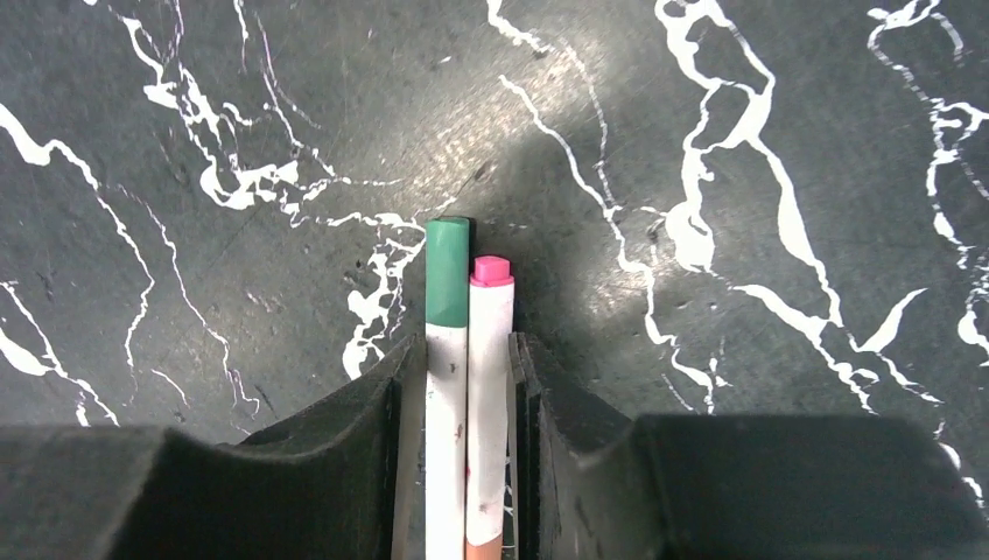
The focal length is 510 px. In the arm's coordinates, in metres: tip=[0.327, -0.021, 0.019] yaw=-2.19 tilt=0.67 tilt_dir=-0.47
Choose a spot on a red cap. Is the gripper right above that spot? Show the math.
Red cap: at (492, 267)
Going straight down, the gripper lands at: (467, 343)
Error right in the picture ≈ 0.008 m
Error up in the picture ≈ 0.023 m
Picture right, in the arm's axes = (cos(yaw), sin(yaw)) = (cos(-2.19), sin(-2.19)) = (-0.580, -0.814)
Picture up, in the arm's axes = (-sin(yaw), cos(yaw)) = (0.814, -0.580)
Move = error right * picture right + error up * picture up = 0.008 * (-0.580, -0.814) + 0.023 * (0.814, -0.580) = (0.014, -0.020) m
Target = tip + move = (0.327, -0.021) + (0.014, -0.020) = (0.341, -0.041) m
Length of the move = sqrt(0.014^2 + (-0.020)^2) = 0.024 m
Lined up (within 0.02 m)? 0.024 >= 0.02, so no
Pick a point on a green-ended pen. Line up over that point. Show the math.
Green-ended pen: at (448, 230)
Going straight down, the gripper lands at: (467, 343)
Error right in the picture ≈ -0.004 m
Error up in the picture ≈ 0.034 m
Picture right, in the arm's axes = (cos(yaw), sin(yaw)) = (cos(-2.19), sin(-2.19)) = (-0.580, -0.814)
Picture up, in the arm's axes = (-sin(yaw), cos(yaw)) = (0.814, -0.580)
Move = error right * picture right + error up * picture up = -0.004 * (-0.580, -0.814) + 0.034 * (0.814, -0.580) = (0.030, -0.016) m
Target = tip + move = (0.327, -0.021) + (0.030, -0.016) = (0.357, -0.037) m
Length of the move = sqrt(0.030^2 + (-0.016)^2) = 0.034 m
Already lined up (within 0.02 m)? 0.034 >= 0.02, so no
